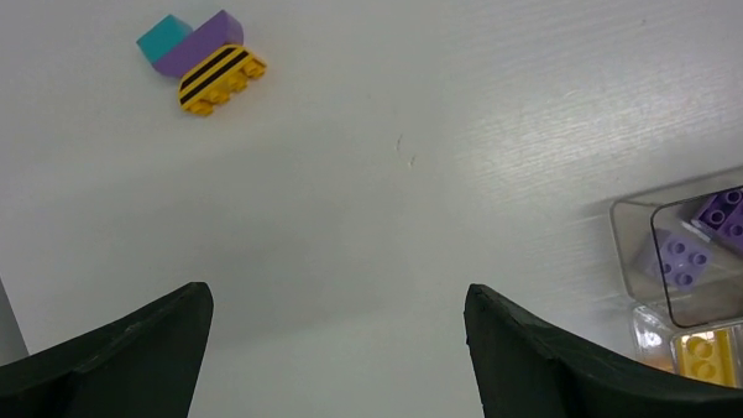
Q1. How far would my fingertips travel in a straight line to get to the lilac brick located at (223, 29)? Give it in centimetres.
A1. I'd put it at 24.4 cm.

Q2. How far ahead along the tool axis is the teal brick located at (171, 31) from the TCP? Give it in centimetres.
A2. About 23.0 cm, forward only.

Q3. distance left right from fingers to the teal brick located at (171, 31)? Give it in centimetres.
A3. Maybe 11.7 cm left.

